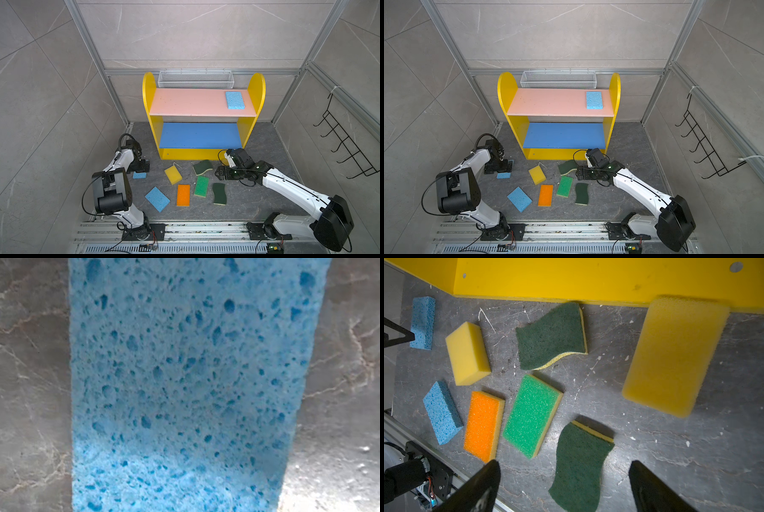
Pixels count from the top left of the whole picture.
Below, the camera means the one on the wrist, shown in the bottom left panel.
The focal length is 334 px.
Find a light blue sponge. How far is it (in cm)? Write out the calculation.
Position in the image: (192, 375)
Edges: (71, 371), (305, 386)
Apparent size = sqrt((305 - 71)**2 + (386 - 371)**2) = 234 px
True size ~ 7.4 cm
Depth = focal length * true size / apparent size = 334 * 7.4 / 234 = 10.6 cm
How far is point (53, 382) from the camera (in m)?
0.126
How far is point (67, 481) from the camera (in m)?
0.140
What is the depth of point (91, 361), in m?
0.107
